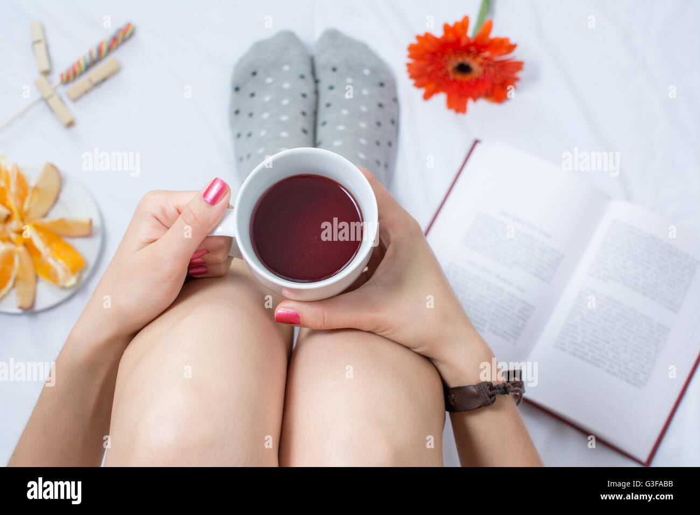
Is the white ceramic mug at a shallower depth than the gray polka dot sock at (x=356, y=104)? Answer yes or no.
Yes.

Quick one: the striped candy stick or pixel (x=483, y=364), which is farther out from the camera? Use a full sentence.
Out of pixel (x=483, y=364) and the striped candy stick, the one further from the camera is the striped candy stick.

Which of pixel (x=289, y=396) and pixel (x=422, y=129) is the camera farther from? Use a full sentence.
As for pixel (x=289, y=396) and pixel (x=422, y=129), the farther away is pixel (x=422, y=129).

what is distance between the book page at (x=513, y=242) and the white ceramic mug at (x=282, y=172)
Measure in m. Use a full sentence.
The distance of the book page at (x=513, y=242) from the white ceramic mug at (x=282, y=172) is about 0.266m.

